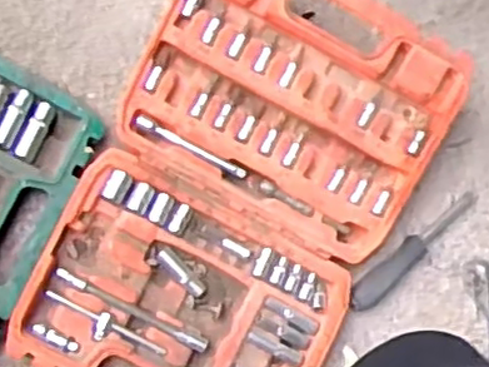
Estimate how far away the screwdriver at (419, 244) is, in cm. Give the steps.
Edge pixels: (351, 309), (468, 192)
True size across the view ≈ 14.6 cm
Apparent size = √((468 − 351)² + (309 − 192)²) = 165 px
Focal length ≈ 780 px
Distance from the camera = focal length × true size / apparent size = 780 × 14.6 / 165 = 69.0 cm
